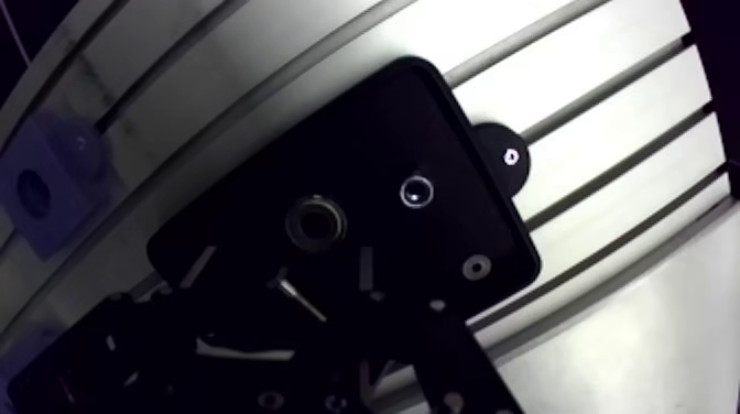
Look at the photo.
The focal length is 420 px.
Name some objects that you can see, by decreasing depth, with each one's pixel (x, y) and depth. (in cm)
- metal ring: [477, 267]; 24.8 cm
- silver metal bolt: [284, 286]; 24.4 cm
- metal ring: [314, 207]; 22.7 cm
- black plastic tray: [396, 150]; 22.2 cm
- metal ring: [416, 192]; 22.2 cm
- silver metal bolt: [511, 156]; 21.6 cm
- purple plastic block: [53, 171]; 20.5 cm

